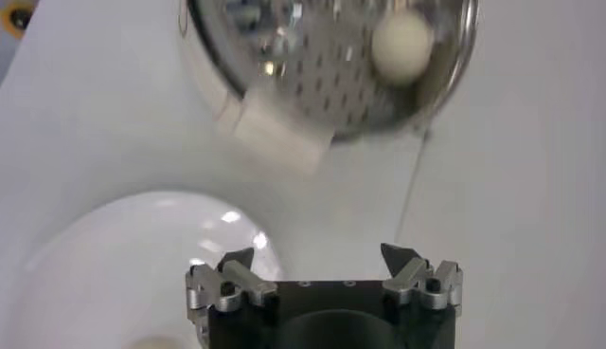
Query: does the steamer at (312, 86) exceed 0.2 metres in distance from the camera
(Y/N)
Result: Y
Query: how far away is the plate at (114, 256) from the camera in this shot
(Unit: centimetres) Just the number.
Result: 37.1
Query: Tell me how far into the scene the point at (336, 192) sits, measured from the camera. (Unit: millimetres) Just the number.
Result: 508
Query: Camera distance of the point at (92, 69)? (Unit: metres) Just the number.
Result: 0.360
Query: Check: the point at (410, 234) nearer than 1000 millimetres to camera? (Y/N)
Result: Y
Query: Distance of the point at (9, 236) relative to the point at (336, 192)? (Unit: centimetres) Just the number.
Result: 40.6
